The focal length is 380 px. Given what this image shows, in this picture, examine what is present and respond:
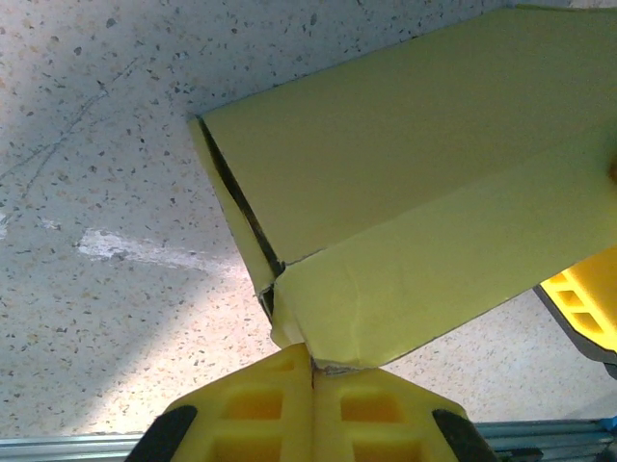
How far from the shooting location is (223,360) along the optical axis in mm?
268

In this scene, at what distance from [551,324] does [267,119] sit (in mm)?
405

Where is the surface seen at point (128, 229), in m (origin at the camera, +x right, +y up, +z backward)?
(-0.098, 0.000, -0.205)

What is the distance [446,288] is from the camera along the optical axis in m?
0.088

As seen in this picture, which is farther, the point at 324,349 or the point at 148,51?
the point at 148,51

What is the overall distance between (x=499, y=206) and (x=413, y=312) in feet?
0.118

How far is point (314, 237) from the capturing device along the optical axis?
0.089 m

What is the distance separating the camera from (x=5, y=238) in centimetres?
18.5

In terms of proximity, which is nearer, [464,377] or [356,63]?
[356,63]

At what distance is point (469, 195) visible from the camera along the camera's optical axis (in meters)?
0.093

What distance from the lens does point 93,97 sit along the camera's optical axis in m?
0.173

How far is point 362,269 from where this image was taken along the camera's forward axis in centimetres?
8.5

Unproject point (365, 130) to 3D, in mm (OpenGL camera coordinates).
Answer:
(20, 35, -130)

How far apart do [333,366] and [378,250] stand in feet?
0.090

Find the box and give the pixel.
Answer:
(415,192)

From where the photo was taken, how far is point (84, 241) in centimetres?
19.9

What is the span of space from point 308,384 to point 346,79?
154 millimetres

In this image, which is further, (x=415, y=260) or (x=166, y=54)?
(x=166, y=54)
